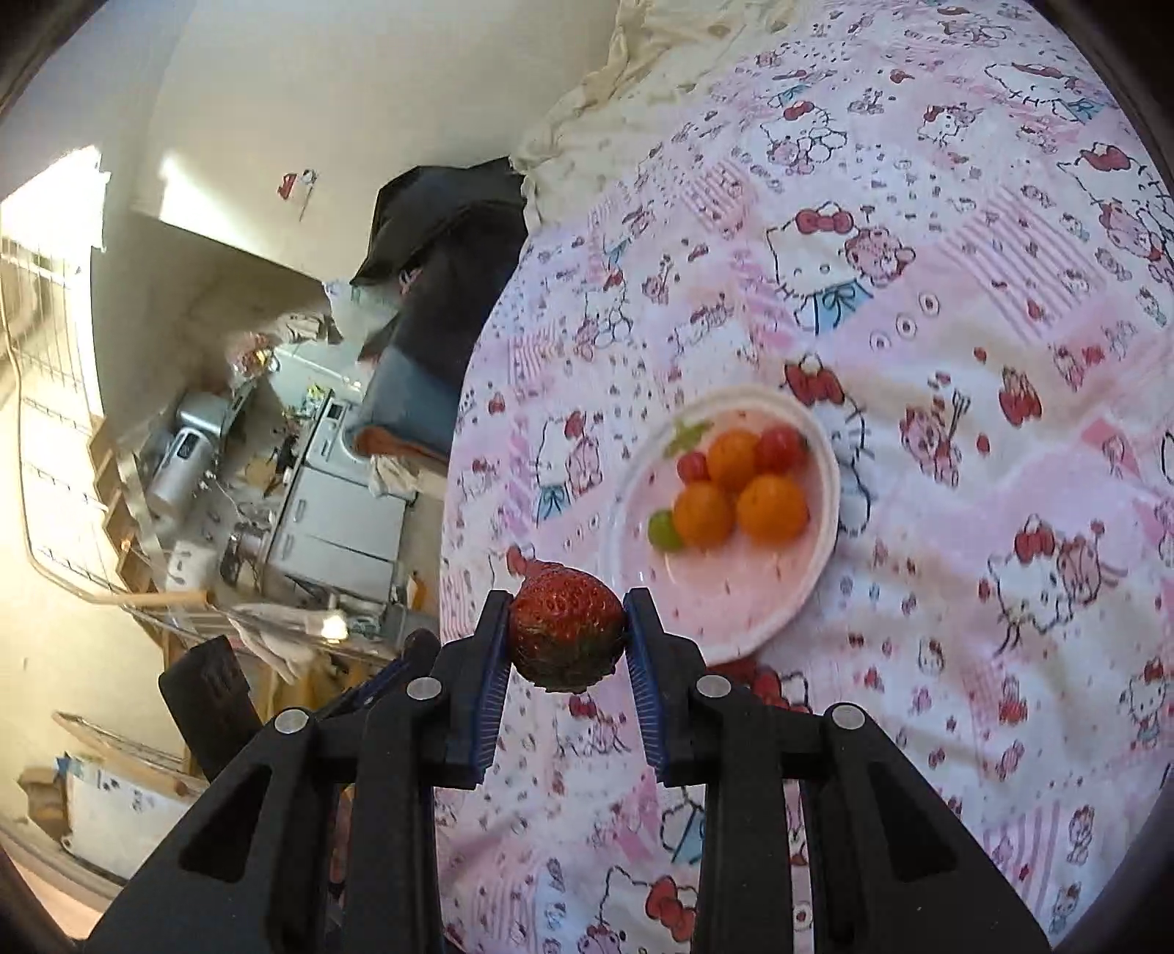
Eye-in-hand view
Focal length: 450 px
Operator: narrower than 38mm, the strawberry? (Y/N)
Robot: Y
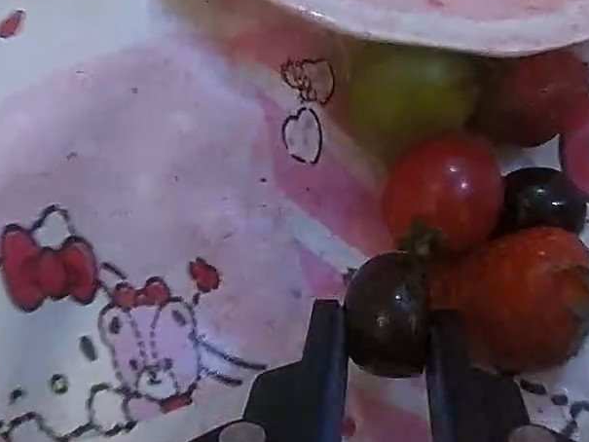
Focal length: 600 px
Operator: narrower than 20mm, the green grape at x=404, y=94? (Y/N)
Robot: N
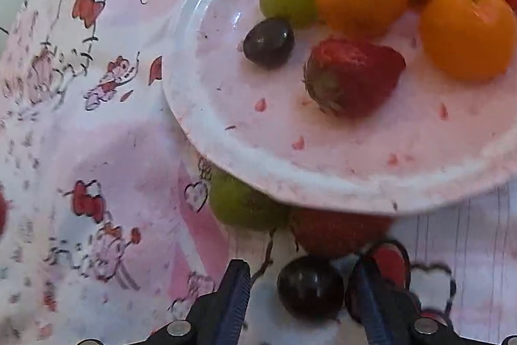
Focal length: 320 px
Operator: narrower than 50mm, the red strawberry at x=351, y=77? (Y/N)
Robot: Y
